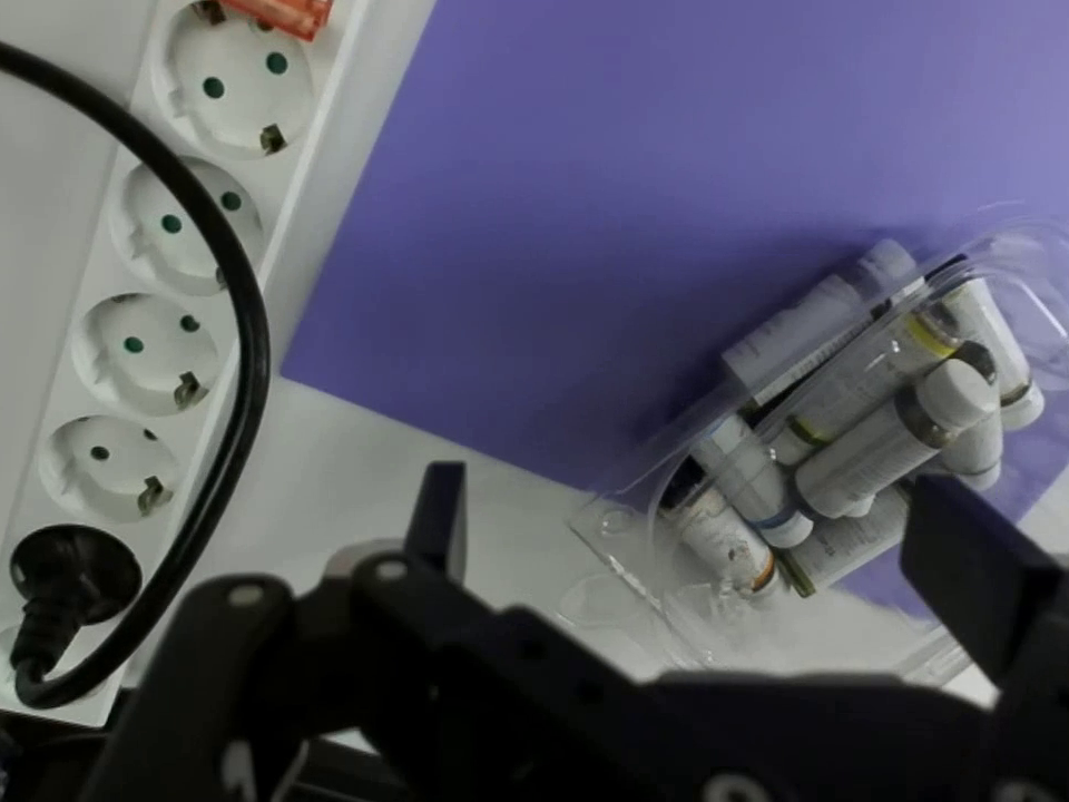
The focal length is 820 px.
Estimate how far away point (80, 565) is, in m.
0.262
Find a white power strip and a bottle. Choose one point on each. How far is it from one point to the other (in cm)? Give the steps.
White power strip: pixel (233, 79), depth ≈ 22.8 cm
Bottle: pixel (940, 404), depth ≈ 27.0 cm
Offset across the image ≈ 23.6 cm
Depth offset = 27.0 − 22.8 = 4.2 cm
Straight-line distance = √(offset across the image² + depth offset²) = √(23.6² + 4.2²) = 24.0 cm
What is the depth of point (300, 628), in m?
0.110
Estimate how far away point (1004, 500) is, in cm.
36.6
